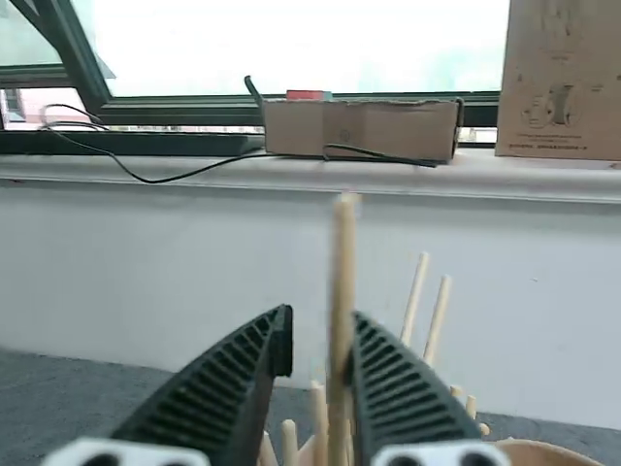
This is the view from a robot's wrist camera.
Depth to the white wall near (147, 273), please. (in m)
The white wall near (147, 273) sits about 0.533 metres away.

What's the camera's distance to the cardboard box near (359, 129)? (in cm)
Somewhere near 40.0 centimetres.

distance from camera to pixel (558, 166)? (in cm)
Close to 38.7 centimetres.

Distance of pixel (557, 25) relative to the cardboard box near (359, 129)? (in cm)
Close to 19.9 centimetres.

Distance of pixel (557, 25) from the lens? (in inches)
Roughly 15.4 inches from the viewpoint.

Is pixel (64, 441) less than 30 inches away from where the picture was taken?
Yep.

